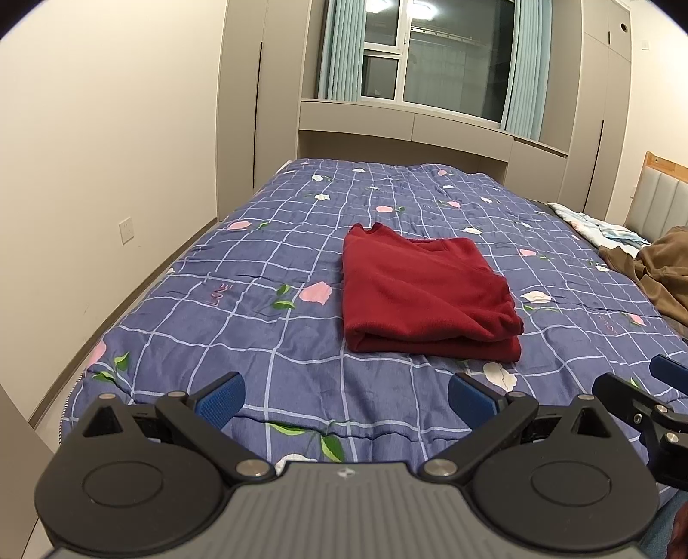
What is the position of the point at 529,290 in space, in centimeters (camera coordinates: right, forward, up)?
(30.0, 46.2, 1.1)

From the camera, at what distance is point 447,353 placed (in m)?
0.303

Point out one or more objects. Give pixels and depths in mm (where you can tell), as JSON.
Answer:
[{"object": "blue checked floral quilt", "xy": [267, 327], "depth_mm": 330}, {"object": "brown garment", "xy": [658, 275]}, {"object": "light blue patterned cloth", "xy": [602, 224], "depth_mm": 1078}, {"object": "socket", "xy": [127, 230], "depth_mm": 1095}, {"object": "headboard", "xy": [662, 194]}, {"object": "dark red garment", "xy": [424, 290], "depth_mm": 348}]

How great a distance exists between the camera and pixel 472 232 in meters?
0.684

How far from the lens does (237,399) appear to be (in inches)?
4.89

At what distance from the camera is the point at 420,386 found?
0.887 feet

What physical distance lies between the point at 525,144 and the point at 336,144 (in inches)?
48.87

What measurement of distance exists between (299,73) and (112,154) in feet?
3.858

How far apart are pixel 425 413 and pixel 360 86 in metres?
2.323

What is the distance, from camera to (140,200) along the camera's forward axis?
1150 millimetres

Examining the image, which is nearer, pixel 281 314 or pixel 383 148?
pixel 281 314

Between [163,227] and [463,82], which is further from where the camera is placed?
[463,82]

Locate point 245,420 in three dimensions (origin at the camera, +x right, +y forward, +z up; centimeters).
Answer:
(-7.4, 21.4, -9.0)

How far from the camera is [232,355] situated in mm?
276

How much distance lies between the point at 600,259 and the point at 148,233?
1.716 m

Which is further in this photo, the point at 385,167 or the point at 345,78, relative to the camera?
the point at 345,78

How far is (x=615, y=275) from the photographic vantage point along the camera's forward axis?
566mm

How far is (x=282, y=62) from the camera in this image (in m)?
1.487
